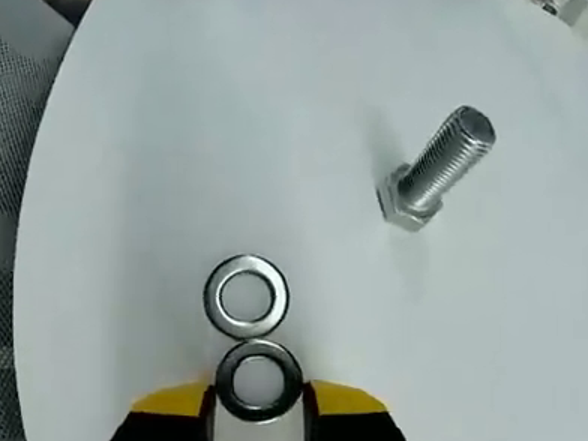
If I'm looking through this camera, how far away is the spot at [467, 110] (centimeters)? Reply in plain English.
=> 10 cm from the camera.
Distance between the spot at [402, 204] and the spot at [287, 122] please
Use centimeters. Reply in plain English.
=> Straight line: 8 cm.
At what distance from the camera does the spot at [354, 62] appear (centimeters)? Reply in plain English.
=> 20 cm from the camera.
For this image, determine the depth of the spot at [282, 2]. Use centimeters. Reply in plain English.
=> It's roughly 22 cm from the lens.
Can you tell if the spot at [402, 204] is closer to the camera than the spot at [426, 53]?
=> yes
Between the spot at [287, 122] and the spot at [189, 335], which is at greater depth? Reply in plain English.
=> The spot at [287, 122], by depth.
